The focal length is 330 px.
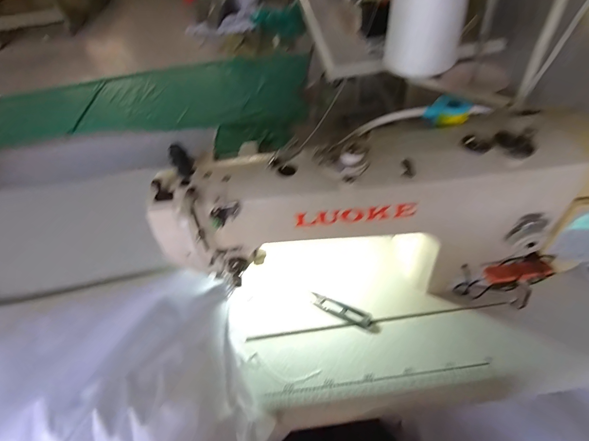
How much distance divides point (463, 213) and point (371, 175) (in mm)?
115

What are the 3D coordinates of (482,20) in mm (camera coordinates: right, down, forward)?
(566, -600, 996)

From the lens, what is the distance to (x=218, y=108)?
2.448 m

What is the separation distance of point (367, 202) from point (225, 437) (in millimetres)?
313

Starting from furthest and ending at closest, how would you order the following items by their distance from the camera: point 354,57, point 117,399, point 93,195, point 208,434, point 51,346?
point 354,57 → point 93,195 → point 51,346 → point 117,399 → point 208,434

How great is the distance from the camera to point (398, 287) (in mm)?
518

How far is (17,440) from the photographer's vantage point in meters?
0.409

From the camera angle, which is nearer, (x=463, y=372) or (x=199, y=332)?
(x=463, y=372)

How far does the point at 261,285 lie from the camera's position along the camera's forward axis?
51.9 centimetres

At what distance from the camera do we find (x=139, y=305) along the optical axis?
512 mm

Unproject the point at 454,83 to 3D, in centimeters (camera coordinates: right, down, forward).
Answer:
(34.4, -29.4, 71.3)

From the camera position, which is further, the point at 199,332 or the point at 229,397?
the point at 199,332

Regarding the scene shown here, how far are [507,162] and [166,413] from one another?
1.566 ft

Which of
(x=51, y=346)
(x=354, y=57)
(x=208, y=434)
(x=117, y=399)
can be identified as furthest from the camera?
(x=354, y=57)

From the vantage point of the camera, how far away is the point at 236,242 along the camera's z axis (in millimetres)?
381

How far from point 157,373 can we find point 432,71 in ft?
2.468

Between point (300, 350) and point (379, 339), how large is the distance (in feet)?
0.356

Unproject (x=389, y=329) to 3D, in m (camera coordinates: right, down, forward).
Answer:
(0.131, 0.149, 0.452)

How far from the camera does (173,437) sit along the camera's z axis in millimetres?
392

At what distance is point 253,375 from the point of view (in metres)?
0.430

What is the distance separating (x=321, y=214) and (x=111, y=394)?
1.159 feet

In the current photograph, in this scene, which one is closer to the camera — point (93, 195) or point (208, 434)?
point (208, 434)

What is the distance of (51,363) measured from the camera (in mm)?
453
